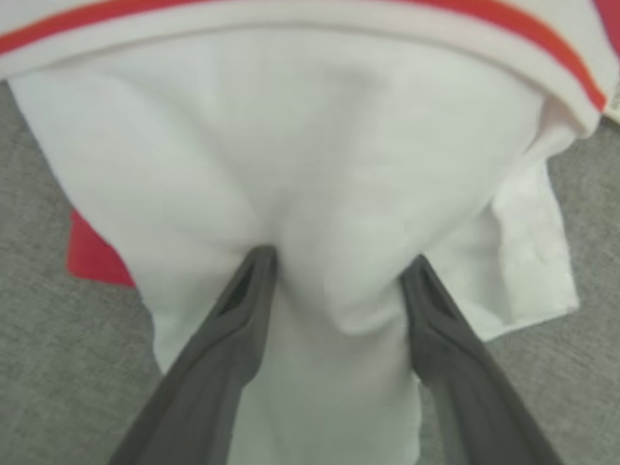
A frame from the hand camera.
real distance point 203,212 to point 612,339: 4.2 in
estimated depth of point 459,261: 3.8 in
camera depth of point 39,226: 3.5 in
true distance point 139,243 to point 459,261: 3.0 in
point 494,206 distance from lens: 3.8 in
